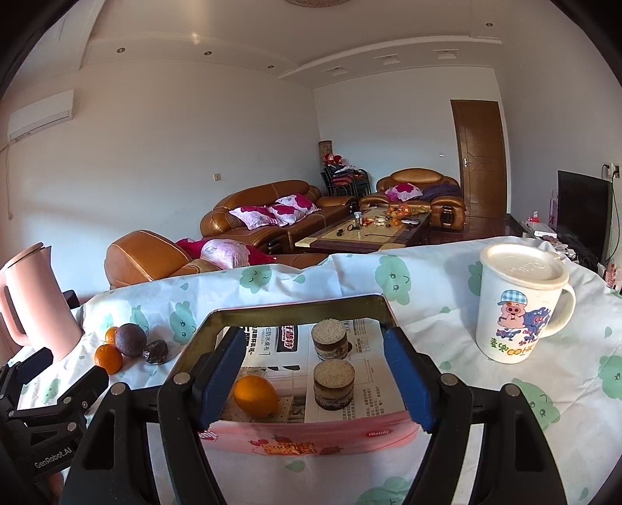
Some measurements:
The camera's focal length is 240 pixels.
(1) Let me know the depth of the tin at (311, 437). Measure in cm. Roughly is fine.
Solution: 12 centimetres
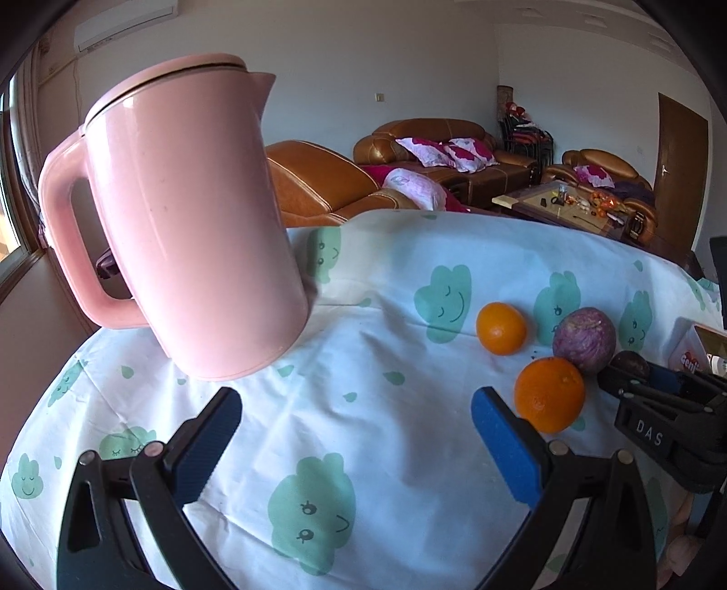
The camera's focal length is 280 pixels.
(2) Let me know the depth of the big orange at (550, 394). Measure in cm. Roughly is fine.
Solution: 12 centimetres
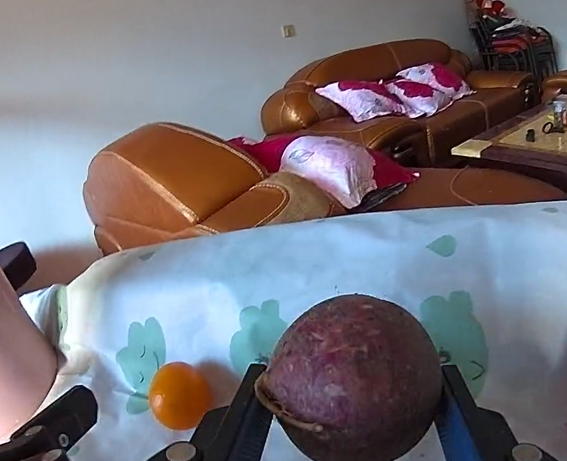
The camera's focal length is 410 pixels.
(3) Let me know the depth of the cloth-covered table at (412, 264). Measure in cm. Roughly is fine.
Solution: 19 centimetres
